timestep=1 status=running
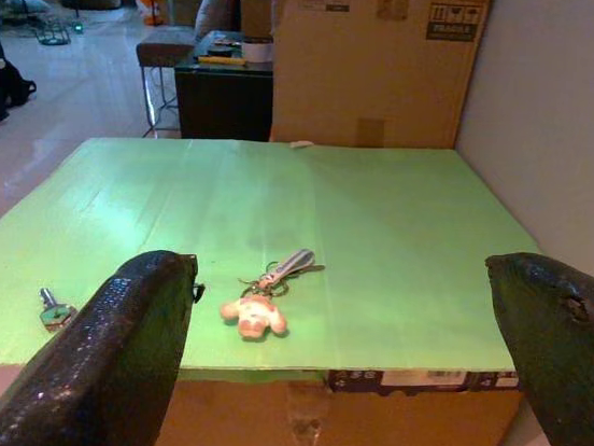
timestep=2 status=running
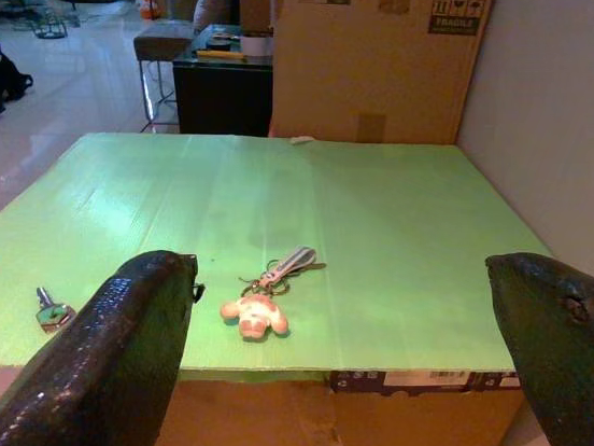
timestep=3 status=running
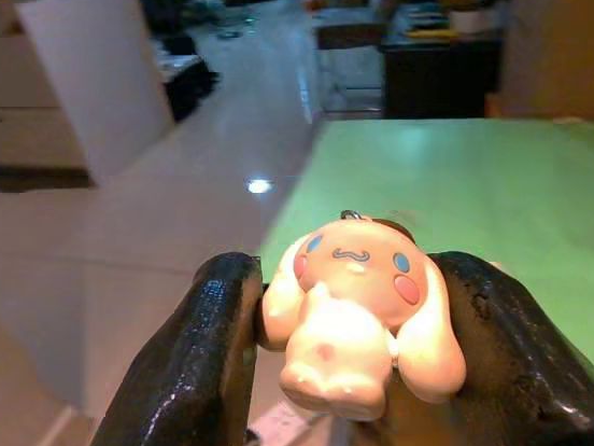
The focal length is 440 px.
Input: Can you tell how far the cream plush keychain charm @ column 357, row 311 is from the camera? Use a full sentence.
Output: The z-distance from the camera to the cream plush keychain charm @ column 357, row 311 is 7.9 cm.
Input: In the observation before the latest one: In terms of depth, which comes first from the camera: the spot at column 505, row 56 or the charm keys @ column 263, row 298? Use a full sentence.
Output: Comparing how far the spot at column 505, row 56 and the charm keys @ column 263, row 298 are from the camera, the nearer is the charm keys @ column 263, row 298.
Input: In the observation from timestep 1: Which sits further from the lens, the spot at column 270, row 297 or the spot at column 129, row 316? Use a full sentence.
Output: From the camera's viewpoint, the farther of the spot at column 129, row 316 and the spot at column 270, row 297 is the spot at column 270, row 297.
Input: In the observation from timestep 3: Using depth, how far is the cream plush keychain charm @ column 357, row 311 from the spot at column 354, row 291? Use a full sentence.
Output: The distance from the cream plush keychain charm @ column 357, row 311 to the spot at column 354, row 291 is 0.4 cm.
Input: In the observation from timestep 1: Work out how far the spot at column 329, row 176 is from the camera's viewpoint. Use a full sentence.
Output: The distance from the camera to the spot at column 329, row 176 is 63.7 cm.
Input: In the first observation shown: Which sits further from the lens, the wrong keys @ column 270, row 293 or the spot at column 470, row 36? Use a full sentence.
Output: In terms of distance to the camera, between the spot at column 470, row 36 and the wrong keys @ column 270, row 293 the larger belongs to the spot at column 470, row 36.
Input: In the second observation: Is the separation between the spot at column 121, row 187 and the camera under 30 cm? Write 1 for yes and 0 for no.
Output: 0
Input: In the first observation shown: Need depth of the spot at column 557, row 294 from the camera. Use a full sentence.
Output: The picture puts the spot at column 557, row 294 at a depth of 7.5 cm.
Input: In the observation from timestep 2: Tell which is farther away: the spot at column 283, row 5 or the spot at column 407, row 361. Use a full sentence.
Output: Of the spot at column 283, row 5 and the spot at column 407, row 361, the one sitting further away is the spot at column 283, row 5.
